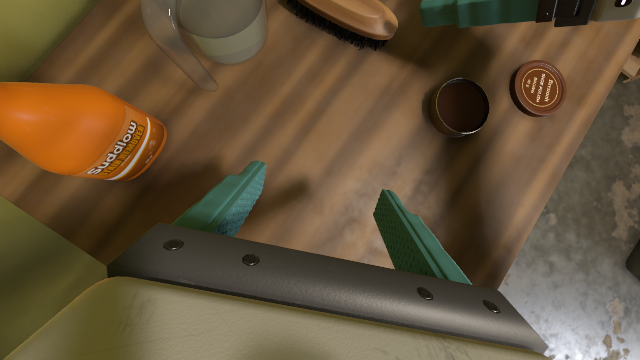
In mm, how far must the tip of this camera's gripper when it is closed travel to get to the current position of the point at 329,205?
117

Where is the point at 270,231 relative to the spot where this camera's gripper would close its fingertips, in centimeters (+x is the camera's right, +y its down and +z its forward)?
(-6.1, 5.5, 10.5)

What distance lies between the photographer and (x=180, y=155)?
0.944 ft

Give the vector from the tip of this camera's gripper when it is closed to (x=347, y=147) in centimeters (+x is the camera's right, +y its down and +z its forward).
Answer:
(3.4, -4.9, 12.1)

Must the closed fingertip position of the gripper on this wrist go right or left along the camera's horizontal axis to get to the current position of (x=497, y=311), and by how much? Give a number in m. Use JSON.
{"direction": "right", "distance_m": 0.050}

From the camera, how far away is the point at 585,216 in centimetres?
115.8

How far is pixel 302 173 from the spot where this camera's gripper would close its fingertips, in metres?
0.12

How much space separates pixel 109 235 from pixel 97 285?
302 millimetres

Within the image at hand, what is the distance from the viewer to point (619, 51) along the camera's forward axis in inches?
13.95

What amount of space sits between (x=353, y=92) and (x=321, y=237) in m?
0.19

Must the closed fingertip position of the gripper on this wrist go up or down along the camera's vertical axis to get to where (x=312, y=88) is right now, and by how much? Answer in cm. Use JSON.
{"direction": "up", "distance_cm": 12.5}

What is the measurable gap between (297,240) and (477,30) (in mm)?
378

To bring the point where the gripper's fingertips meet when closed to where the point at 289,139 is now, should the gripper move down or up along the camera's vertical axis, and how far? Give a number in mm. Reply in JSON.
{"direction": "up", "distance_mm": 58}

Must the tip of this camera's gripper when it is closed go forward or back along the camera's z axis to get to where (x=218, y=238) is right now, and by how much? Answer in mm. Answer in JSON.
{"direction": "back", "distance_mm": 115}

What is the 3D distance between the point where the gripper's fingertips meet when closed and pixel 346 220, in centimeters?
12.6

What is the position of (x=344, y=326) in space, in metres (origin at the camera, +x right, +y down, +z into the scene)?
(0.005, 0.032, 0.052)

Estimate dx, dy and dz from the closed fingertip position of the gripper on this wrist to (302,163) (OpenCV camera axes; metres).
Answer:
(-0.023, -0.028, 0.115)

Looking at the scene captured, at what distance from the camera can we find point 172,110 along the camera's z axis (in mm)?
291

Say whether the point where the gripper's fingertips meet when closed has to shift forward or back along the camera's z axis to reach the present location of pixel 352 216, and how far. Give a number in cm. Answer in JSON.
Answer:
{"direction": "forward", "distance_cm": 11.6}

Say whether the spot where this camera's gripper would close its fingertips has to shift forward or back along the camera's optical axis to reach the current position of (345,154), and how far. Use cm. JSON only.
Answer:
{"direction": "forward", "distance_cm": 12.1}
